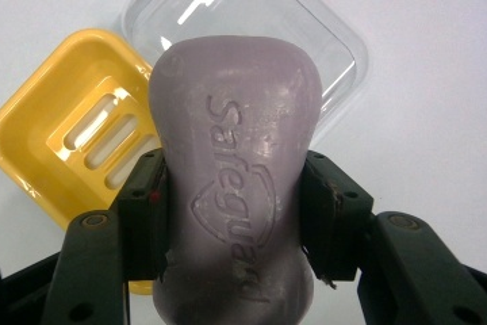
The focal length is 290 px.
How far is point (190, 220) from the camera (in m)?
0.070
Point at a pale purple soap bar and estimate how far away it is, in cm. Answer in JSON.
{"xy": [234, 90], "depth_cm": 6.4}
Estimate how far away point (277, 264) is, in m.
0.071
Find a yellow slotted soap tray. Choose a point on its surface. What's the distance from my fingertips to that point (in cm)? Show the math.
Where the fingertips would meet: pixel (230, 179), depth: about 11.2 cm
Yellow slotted soap tray: pixel (72, 134), depth: about 17.7 cm
Ahead = object depth - fingertip depth = 17.7 - 11.2 = 6.5 cm
Right of the fingertips: about -9.0 cm
Down from the fingertips: about -2.3 cm
Total distance = sqrt(ahead^2 + right^2 + down^2) = sqrt(6.5^2 + (-9.0)^2 + (-2.3)^2) = 11.3 cm
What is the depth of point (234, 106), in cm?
6.4
